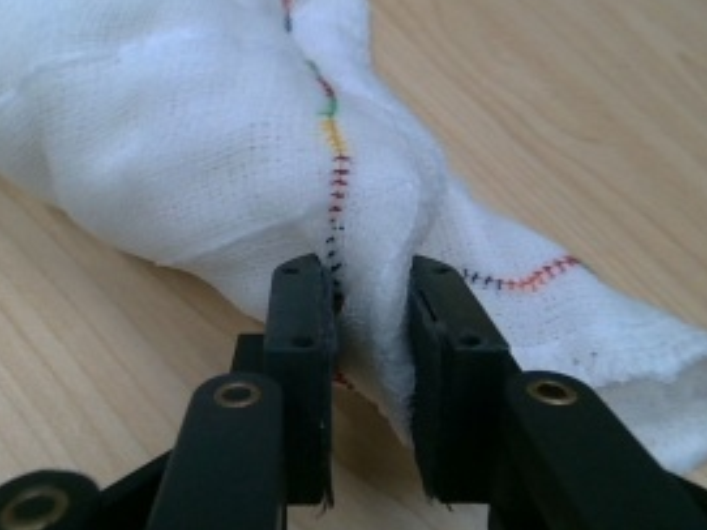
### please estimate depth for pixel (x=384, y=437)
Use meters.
It's about 0.129 m away.

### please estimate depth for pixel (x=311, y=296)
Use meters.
It's about 0.085 m away.

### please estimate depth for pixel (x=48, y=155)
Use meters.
It's about 0.096 m away.

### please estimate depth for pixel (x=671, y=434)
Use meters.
It's about 0.124 m away.

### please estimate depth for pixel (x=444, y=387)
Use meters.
It's about 0.077 m away.

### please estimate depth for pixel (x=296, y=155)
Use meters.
It's about 0.094 m away.

